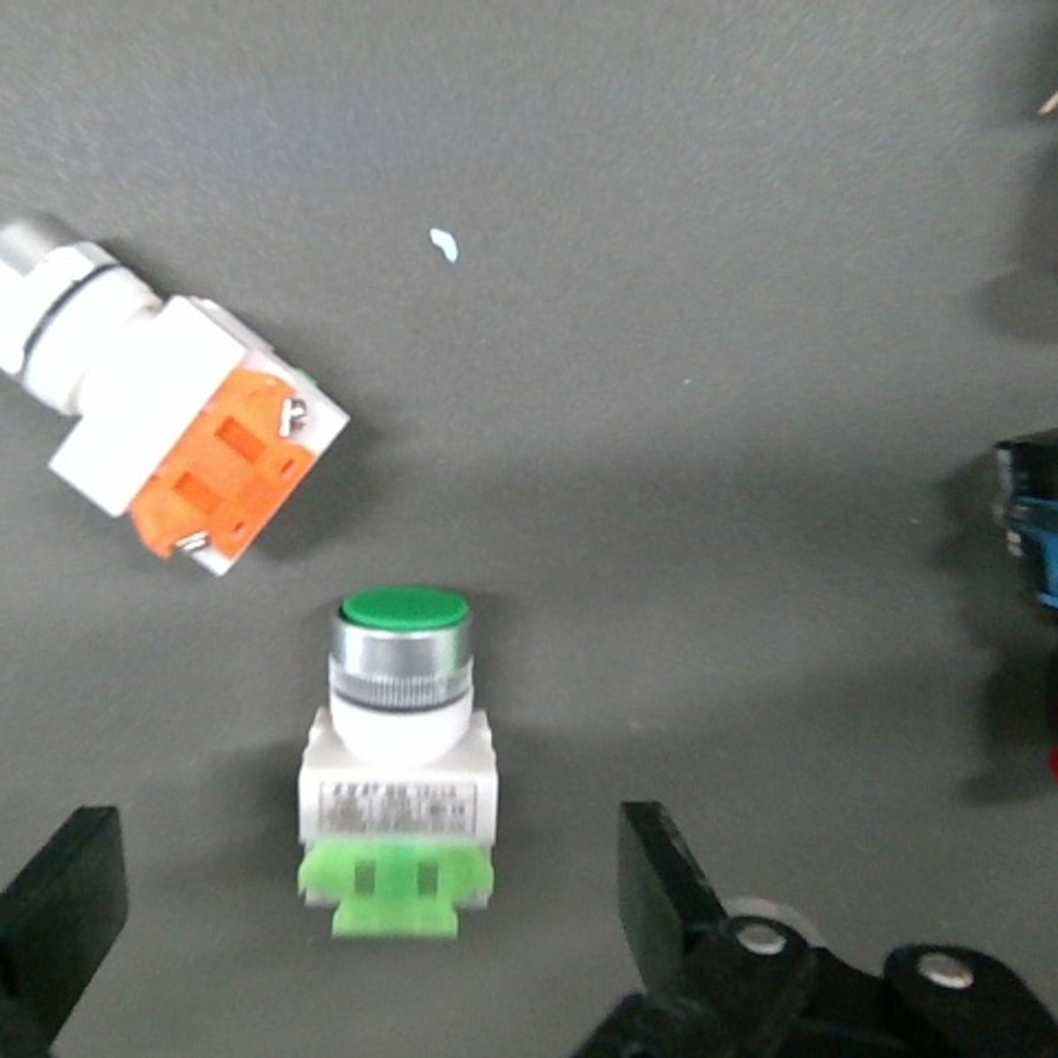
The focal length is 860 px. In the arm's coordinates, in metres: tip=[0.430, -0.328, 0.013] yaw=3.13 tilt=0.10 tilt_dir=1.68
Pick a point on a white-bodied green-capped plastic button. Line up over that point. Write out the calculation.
White-bodied green-capped plastic button: pixel (395, 761)
Going straight down, the gripper lands at: (374, 861)
Gap right in the picture ≈ 0.005 m
Gap up in the picture ≈ 0.022 m
Picture right, in the arm's axes = (cos(yaw), sin(yaw)) = (cos(3.13), sin(3.13)) = (-1.000, 0.012)
Picture up, in the arm's axes = (-sin(yaw), cos(yaw)) = (-0.012, -1.000)
Move = gap right × picture right + gap up × picture up = 0.005 × (-1.000, 0.012) + 0.022 × (-0.012, -1.000) = (-0.005, -0.022) m
Target = tip + move = (0.430, -0.328) + (-0.005, -0.022) = (0.425, -0.350) m
Distance to move = √((-0.005)² + (-0.022)²) = 0.023 m
Lined up before moving (within 0.02 m)? 0.023 ≥ 0.02, so no
